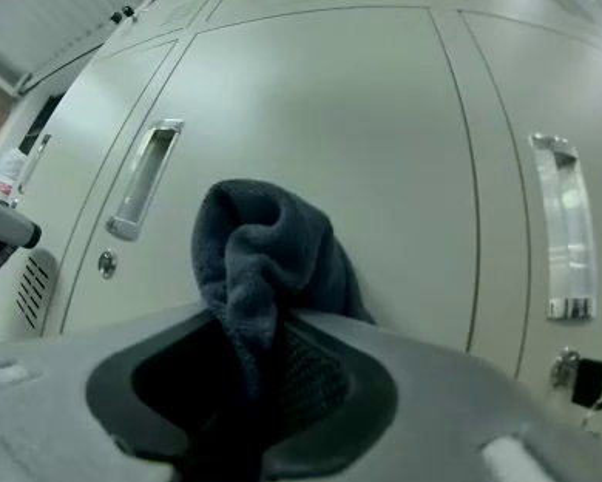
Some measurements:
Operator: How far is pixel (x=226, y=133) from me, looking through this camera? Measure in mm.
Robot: 149 millimeters
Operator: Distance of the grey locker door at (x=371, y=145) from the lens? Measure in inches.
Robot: 5.1 inches
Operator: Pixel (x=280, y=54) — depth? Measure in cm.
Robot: 15.9 centimeters
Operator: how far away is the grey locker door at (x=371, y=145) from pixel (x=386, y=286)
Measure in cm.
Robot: 7.8 centimeters
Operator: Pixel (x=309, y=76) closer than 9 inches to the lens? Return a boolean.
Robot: true
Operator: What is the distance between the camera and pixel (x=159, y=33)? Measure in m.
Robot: 0.217 meters
